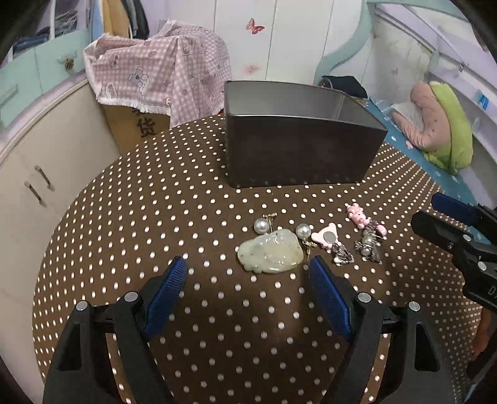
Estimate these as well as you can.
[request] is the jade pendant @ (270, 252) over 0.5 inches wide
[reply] Yes
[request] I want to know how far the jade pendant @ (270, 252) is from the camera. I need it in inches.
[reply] Approx. 4.8 inches
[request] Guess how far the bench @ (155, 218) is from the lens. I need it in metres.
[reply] Approx. 0.143 metres
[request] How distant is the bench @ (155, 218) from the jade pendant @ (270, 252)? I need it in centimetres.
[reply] Approx. 9.5 centimetres
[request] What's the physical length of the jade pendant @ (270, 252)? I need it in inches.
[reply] Approx. 1.7 inches
